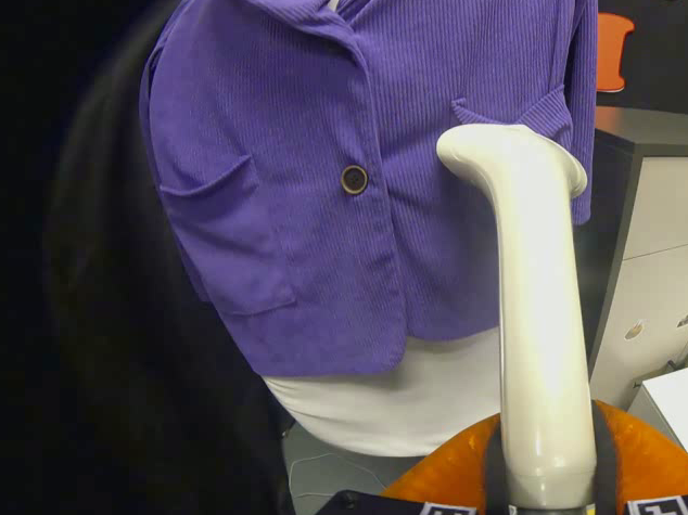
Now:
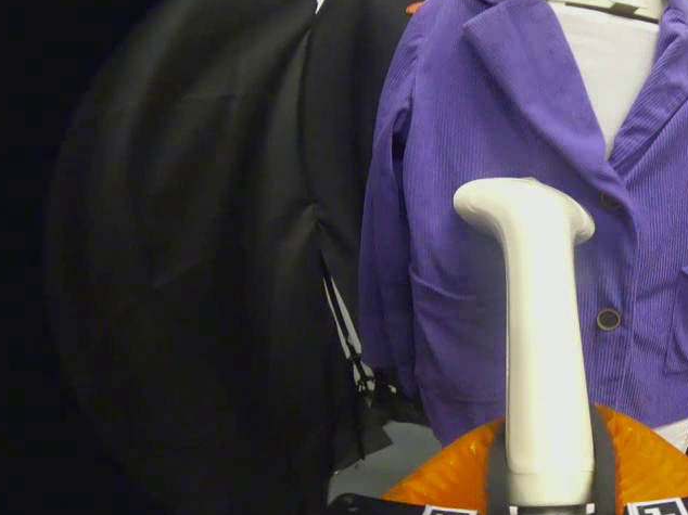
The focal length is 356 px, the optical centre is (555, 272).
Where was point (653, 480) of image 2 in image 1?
on the gripper
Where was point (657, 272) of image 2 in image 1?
[413, 110]
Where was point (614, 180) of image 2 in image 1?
[333, 21]
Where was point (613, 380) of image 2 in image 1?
[386, 260]
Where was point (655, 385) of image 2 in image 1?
[460, 262]
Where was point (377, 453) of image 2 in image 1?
hidden
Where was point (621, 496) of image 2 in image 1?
on the gripper
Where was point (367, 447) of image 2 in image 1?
hidden
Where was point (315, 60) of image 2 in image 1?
out of view
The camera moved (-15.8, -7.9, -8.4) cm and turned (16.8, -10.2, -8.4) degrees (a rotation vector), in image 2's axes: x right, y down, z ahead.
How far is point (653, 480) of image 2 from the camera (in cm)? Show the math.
In image 1: it moves with the camera, so can't triangulate
Depth ≈ 8.2 cm
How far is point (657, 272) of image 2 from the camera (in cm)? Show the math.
In image 1: (413, 110)
Lens distortion: too large to triangulate
Depth ≈ 37.0 cm
